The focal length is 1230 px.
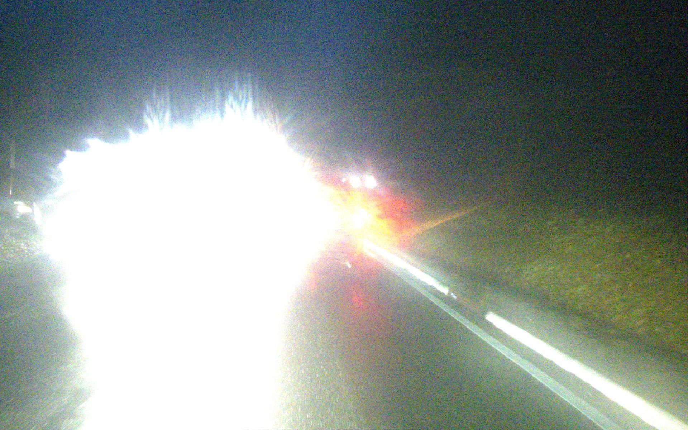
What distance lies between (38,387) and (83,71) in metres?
71.0

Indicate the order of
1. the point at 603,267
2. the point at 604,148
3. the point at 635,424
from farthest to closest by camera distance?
the point at 604,148 → the point at 603,267 → the point at 635,424

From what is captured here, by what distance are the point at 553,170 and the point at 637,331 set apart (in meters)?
21.0

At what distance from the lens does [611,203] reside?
73.9 feet

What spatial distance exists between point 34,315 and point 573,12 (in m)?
20.0

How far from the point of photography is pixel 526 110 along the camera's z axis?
37.8 meters

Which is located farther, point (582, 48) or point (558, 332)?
point (582, 48)

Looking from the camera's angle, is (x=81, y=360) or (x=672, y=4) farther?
(x=672, y=4)

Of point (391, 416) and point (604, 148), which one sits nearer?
point (391, 416)

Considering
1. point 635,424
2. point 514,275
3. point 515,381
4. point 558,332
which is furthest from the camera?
point 514,275

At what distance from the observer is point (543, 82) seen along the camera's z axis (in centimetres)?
3721

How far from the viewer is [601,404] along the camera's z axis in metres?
9.03

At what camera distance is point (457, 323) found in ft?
47.8

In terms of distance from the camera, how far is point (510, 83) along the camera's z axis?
38252mm

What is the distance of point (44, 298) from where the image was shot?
53.9 ft

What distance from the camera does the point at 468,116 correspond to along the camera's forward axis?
48.7 meters

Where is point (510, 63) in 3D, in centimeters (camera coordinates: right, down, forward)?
(524, -454, 3806)

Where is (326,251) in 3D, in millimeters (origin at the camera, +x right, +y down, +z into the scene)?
(-276, 736, 22452)

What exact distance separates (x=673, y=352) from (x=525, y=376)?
6.20ft

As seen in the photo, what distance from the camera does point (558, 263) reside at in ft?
62.8

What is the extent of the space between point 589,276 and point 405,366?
6973 millimetres

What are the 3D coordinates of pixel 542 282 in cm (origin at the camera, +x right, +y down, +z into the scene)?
(303, 108, 1852)

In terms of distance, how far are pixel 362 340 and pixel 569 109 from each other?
21269mm
